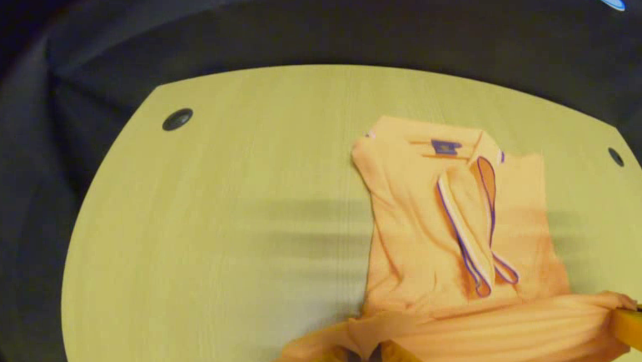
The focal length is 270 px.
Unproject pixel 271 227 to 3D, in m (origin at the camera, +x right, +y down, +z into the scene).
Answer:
(-0.062, 0.063, 0.320)

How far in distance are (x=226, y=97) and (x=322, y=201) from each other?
0.345 meters

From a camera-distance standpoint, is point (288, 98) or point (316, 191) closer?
point (316, 191)

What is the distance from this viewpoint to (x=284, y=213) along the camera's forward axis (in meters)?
0.331

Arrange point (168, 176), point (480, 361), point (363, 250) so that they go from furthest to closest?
point (168, 176) > point (363, 250) > point (480, 361)

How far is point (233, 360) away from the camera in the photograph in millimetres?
214

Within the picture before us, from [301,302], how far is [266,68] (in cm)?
52.9

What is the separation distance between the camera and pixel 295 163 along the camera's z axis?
14.94 inches

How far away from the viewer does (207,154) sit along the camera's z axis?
0.414 metres

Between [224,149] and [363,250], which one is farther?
[224,149]

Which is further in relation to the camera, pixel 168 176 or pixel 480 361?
pixel 168 176

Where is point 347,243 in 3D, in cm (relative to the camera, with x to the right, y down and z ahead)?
(3.0, 8.0, 29.5)

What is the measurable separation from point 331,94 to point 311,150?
6.18 inches

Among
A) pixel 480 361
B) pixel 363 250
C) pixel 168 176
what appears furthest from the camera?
pixel 168 176

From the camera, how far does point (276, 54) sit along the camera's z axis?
0.497 meters

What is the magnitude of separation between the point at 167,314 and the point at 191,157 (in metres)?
0.279

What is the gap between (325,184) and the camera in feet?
1.147

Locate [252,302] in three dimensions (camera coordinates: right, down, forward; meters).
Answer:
(-0.081, 0.148, 0.262)

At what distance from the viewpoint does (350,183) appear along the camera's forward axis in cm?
34.4

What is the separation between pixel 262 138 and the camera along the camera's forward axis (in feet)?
1.378

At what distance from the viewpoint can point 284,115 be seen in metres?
0.448

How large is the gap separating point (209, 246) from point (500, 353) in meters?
0.362

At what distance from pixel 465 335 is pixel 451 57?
20.98 inches
